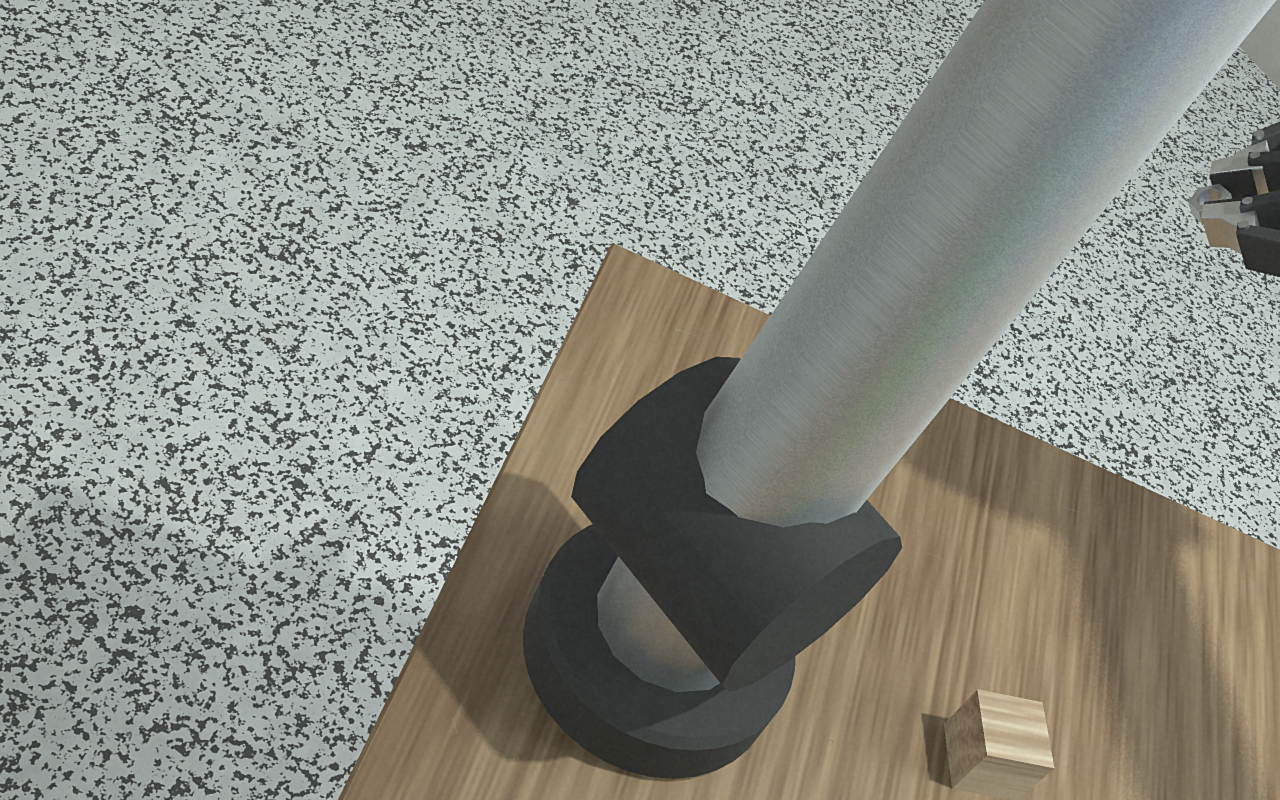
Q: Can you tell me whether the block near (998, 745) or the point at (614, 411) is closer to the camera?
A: the block near (998, 745)
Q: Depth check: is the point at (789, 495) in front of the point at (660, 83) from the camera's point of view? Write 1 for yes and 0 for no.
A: 1
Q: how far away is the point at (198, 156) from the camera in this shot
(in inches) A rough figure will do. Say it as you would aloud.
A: seventy-five inches
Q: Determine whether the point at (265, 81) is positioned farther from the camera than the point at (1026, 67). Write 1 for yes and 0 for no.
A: 1
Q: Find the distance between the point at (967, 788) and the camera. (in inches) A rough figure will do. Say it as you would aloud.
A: twenty-eight inches
